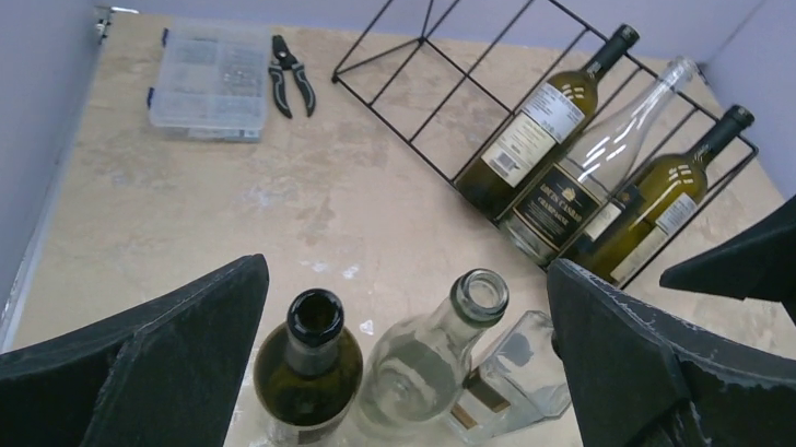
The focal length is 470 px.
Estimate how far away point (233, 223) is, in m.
0.565
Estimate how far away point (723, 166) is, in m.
0.847
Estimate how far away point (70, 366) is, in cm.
6.7
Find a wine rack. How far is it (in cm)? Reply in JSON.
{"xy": [422, 45], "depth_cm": 83.9}
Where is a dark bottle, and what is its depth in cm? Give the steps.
Location: (548, 124)
Edge pixels: (475, 205), (633, 28)
Apparent size = √((633 - 475)² + (205 - 28)²) = 237 px
True size ≈ 29.1 cm
Depth = focal length × true size / apparent size = 470 × 29.1 / 237 = 57.7 cm
